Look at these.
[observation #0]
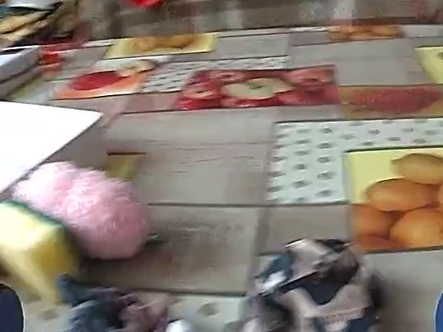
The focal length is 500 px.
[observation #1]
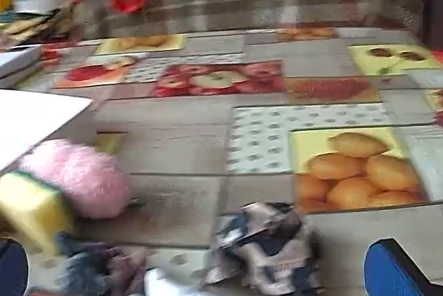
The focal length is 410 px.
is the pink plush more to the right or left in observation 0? left
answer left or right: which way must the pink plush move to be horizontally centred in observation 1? right
